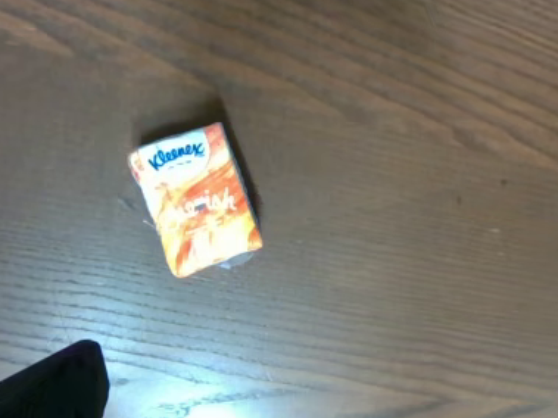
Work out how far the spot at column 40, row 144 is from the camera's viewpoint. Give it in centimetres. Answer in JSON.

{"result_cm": 28.2}

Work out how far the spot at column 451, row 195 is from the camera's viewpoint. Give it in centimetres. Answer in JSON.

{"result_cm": 32.4}

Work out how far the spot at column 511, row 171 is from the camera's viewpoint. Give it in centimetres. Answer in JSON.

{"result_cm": 33.0}

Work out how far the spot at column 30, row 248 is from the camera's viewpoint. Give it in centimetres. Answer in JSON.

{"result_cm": 28.6}

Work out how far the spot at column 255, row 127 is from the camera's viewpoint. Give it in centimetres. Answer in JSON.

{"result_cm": 29.9}

